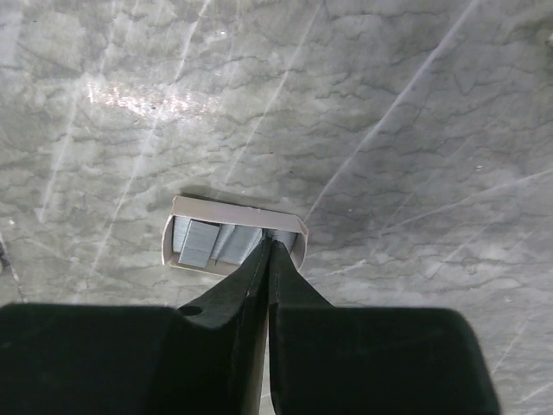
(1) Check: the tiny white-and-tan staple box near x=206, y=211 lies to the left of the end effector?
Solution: yes
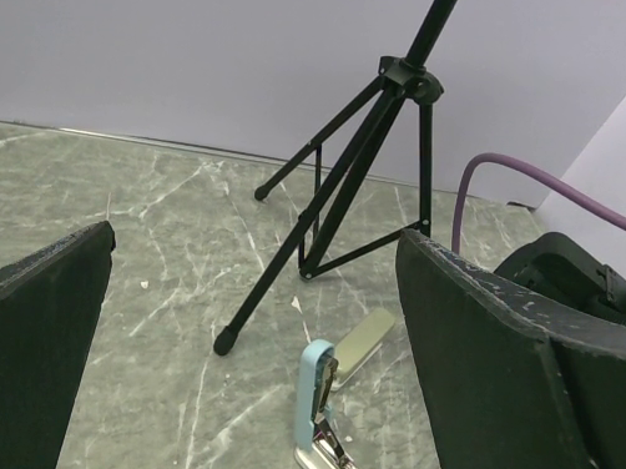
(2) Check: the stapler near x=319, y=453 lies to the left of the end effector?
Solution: no
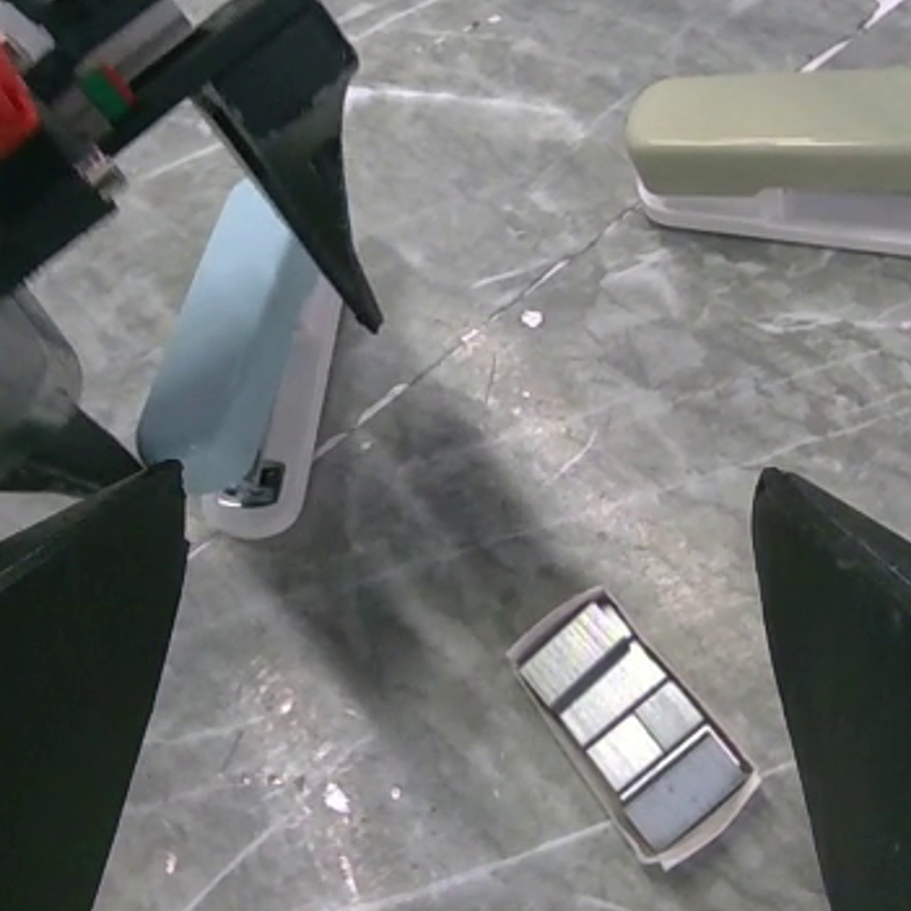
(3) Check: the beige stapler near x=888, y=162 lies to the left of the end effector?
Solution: no
